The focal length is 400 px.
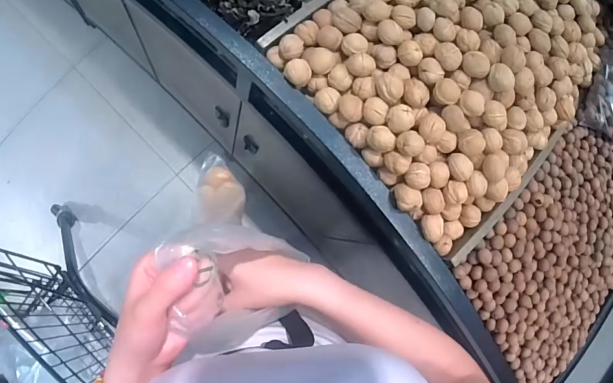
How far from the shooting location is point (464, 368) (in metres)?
0.351

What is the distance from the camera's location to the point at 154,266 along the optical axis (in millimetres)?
249

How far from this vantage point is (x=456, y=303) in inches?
21.88

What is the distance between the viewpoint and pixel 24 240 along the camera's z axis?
1.139m

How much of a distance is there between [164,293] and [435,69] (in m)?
0.433

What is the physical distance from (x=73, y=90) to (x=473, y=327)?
138.2 centimetres

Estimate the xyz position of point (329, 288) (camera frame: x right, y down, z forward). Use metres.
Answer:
(0.025, 0.099, 0.406)

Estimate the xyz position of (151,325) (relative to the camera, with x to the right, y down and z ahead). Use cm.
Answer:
(-10.2, 8.9, 23.9)

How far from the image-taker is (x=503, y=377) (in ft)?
1.865

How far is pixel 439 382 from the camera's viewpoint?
344mm

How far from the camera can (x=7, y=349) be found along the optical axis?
0.681 m

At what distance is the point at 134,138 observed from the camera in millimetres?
1258

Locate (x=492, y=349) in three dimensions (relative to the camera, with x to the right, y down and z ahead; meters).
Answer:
(0.318, 0.236, 0.565)

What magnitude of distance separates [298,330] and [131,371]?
0.645 feet

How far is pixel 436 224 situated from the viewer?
535mm
